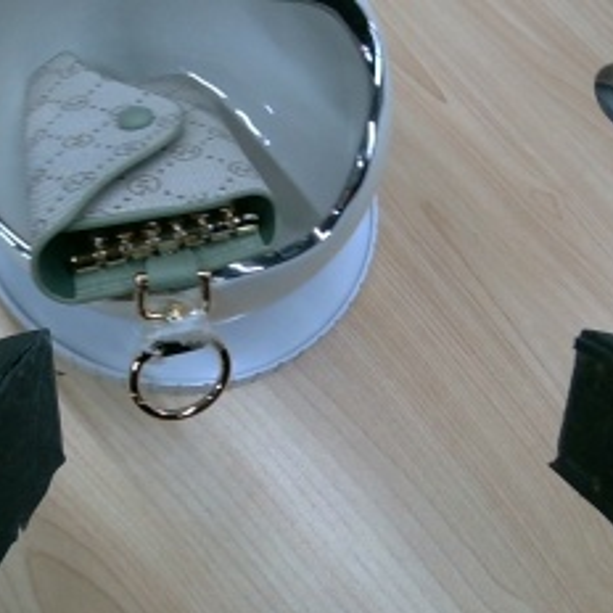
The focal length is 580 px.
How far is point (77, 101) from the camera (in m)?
0.18
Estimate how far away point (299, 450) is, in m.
0.23
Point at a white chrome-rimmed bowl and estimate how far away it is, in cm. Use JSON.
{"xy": [286, 59], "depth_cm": 19.0}
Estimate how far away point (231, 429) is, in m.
0.23
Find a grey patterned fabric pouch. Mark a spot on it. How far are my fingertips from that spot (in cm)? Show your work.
Where the fingertips would meet: at (306, 350), depth ≈ 11.2 cm
Grey patterned fabric pouch: at (151, 204), depth ≈ 14.1 cm
Forward = object depth - fingertip depth = 14.1 - 11.2 = 2.9 cm
Right of the fingertips ≈ -3.5 cm
Down from the fingertips ≈ -3.4 cm
Distance = √(forward² + right² + down²) = √(2.9² + (-3.5)² + (-3.4)²) = 5.7 cm
